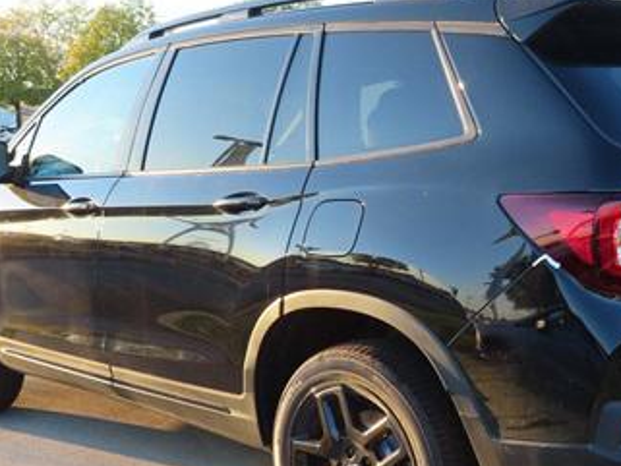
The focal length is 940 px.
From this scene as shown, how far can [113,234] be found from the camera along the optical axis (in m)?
4.02

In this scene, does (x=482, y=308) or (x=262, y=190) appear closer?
(x=482, y=308)

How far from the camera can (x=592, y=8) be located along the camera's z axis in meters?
2.83

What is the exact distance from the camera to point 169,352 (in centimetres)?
378

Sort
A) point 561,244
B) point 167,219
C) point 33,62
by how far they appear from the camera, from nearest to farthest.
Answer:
point 561,244
point 167,219
point 33,62

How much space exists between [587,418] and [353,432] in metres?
0.87

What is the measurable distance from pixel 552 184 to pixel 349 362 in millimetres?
912

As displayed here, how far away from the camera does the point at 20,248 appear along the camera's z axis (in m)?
4.58

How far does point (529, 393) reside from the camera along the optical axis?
8.46 ft

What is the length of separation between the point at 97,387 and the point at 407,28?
2172 mm

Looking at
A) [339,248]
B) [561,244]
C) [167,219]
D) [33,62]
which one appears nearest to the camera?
[561,244]

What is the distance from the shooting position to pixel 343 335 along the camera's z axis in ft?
10.9

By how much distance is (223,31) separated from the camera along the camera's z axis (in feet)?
12.9

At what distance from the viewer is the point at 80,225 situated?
4.22 metres

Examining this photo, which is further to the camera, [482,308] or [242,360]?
[242,360]

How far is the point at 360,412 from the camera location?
312cm

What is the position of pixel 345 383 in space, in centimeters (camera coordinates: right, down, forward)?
(12, 50, 306)

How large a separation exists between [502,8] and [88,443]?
3.03m

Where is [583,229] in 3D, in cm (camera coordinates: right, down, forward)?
(74, -1, 248)

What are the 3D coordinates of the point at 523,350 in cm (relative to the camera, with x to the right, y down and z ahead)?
(60, 33, 257)

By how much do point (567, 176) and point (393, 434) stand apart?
1013 mm

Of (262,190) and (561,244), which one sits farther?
(262,190)

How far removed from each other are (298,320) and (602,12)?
4.70ft
